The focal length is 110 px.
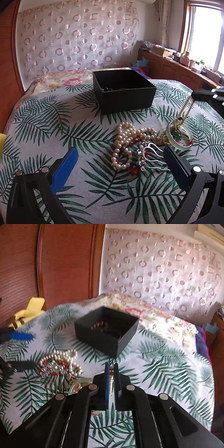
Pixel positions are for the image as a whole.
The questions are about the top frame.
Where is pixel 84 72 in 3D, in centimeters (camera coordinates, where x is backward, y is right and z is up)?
(-127.6, -35.9, 51.6)

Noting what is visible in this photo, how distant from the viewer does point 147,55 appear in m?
1.791

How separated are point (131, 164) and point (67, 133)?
0.130m

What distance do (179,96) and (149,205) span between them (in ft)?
1.157

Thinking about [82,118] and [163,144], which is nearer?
[163,144]

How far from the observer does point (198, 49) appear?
1.136 m

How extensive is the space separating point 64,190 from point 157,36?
8.289 ft

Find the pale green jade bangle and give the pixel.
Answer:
(179, 134)

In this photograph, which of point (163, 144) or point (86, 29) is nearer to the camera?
point (163, 144)

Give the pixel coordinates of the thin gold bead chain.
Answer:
[187,114]

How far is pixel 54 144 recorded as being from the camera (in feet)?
0.550

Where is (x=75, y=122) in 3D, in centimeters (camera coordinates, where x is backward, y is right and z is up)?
(-21.3, -7.6, -2.2)

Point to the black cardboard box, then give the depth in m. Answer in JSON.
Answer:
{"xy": [124, 93], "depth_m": 0.210}

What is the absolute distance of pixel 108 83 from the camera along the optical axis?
1.016ft

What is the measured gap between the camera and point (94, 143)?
17.6 centimetres

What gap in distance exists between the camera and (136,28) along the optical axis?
1635 mm

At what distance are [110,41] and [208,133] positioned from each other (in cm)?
211.6

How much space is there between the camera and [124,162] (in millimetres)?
150

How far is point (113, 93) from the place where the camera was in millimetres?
203
